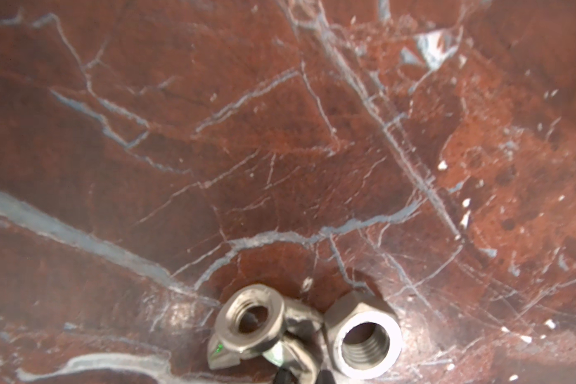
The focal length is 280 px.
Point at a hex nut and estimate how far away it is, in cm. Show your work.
Position in the image: (364, 360)
Endpoints: (327, 340), (400, 328)
Apparent size = sqrt((400 - 327)^2 + (340 - 328)^2) = 74 px
Physical size: about 2.5 cm
Distance from the camera = focal length * physical size / apparent size = 280 * 2.5 / 74 = 9.5 cm
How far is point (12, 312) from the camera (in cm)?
8.5
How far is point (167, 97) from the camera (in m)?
0.078
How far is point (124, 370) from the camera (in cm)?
9.4
